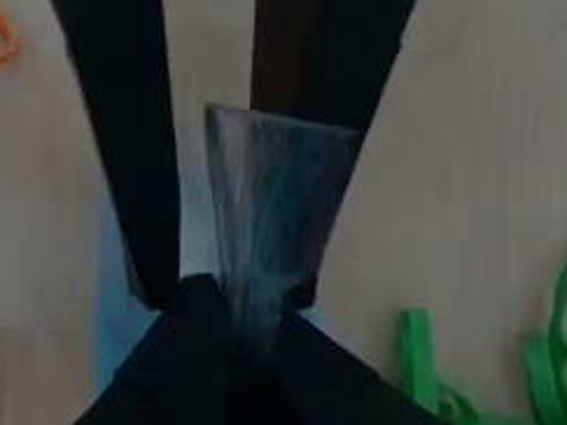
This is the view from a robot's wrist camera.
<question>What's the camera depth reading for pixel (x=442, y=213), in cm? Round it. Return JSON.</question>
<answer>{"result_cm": 25}</answer>
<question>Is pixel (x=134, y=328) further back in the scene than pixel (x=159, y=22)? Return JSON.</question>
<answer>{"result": true}</answer>
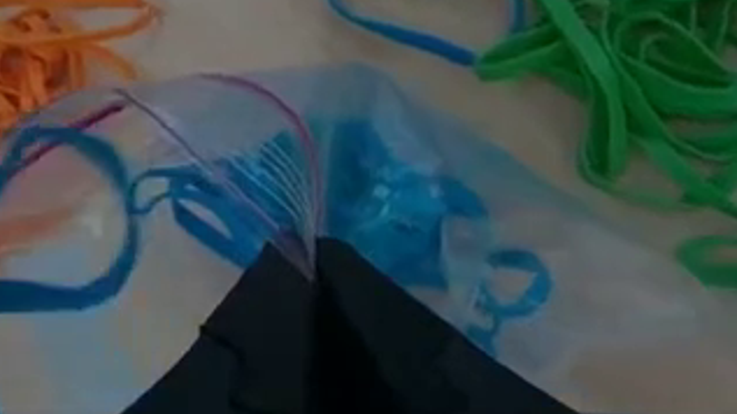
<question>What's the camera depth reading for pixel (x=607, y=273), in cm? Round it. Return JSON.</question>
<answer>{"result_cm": 25}</answer>
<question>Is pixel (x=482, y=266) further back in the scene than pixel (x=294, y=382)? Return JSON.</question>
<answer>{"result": true}</answer>
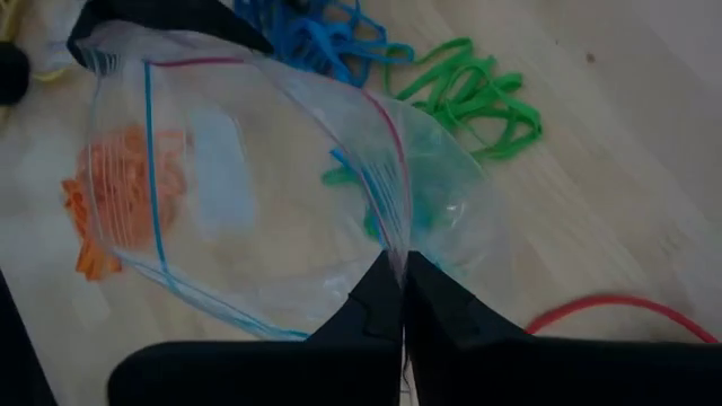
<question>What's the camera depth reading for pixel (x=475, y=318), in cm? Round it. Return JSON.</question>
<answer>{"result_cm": 6}</answer>
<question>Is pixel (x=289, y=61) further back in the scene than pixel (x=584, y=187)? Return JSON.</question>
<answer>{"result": true}</answer>
